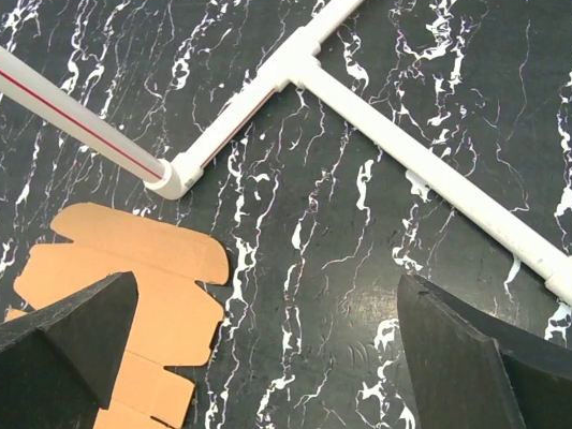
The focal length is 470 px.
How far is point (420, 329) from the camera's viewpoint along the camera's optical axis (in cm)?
12.4

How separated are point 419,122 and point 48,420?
43.1 centimetres

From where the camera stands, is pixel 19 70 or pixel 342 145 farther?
pixel 342 145

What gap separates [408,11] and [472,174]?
20.0 centimetres

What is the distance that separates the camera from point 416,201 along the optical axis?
1.442 ft

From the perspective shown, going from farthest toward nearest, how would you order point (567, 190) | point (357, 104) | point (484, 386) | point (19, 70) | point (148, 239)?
point (148, 239), point (357, 104), point (567, 190), point (19, 70), point (484, 386)

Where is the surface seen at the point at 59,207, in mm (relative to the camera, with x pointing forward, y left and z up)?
(567, 276, 8)

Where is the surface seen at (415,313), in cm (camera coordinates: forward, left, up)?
(12.7, -3.6, -2.7)

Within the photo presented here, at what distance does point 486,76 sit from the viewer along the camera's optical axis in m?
0.457

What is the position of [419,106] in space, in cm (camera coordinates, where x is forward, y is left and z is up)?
(46.7, -13.3, 10.8)

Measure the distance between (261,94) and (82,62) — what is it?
0.953 ft

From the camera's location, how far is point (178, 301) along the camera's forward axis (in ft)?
1.572

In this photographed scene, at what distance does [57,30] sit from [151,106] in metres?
0.229

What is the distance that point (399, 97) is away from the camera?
47.7 cm

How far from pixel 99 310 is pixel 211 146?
0.393 m

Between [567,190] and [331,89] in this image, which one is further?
[331,89]

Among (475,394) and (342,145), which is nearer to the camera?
(475,394)

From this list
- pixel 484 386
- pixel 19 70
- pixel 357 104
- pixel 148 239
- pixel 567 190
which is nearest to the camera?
pixel 484 386

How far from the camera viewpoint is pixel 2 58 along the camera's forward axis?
0.296 metres

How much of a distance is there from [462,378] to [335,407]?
339 mm

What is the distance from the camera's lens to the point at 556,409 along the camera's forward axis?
62mm

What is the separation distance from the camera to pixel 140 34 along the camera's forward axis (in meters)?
0.614

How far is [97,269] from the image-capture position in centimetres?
52.1
